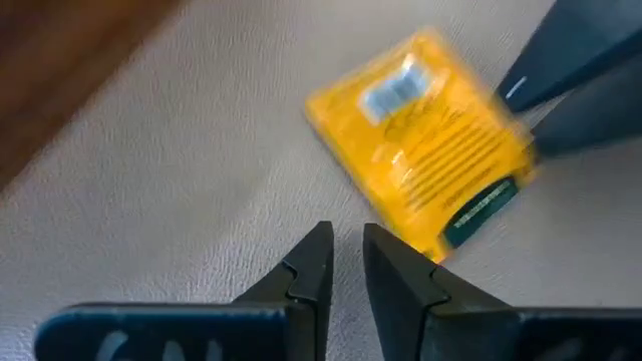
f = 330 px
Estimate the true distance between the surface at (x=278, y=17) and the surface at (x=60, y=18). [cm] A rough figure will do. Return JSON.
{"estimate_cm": 8}

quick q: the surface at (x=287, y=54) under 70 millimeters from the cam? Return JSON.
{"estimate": false}

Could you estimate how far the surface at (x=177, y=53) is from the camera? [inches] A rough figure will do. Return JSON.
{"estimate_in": 5}

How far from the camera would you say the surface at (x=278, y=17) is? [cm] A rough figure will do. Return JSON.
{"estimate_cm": 14}

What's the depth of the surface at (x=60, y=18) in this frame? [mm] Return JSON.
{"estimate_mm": 116}

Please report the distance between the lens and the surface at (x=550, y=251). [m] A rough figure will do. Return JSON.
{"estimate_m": 0.13}

